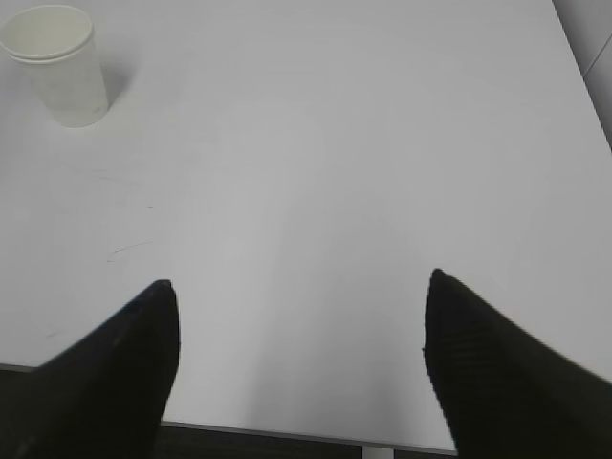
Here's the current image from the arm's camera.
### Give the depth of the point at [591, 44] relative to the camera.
about 55.6 centimetres

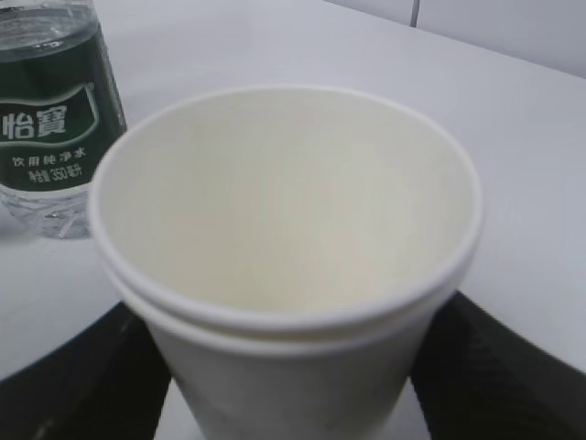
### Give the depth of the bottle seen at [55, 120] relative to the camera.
about 16.6 centimetres

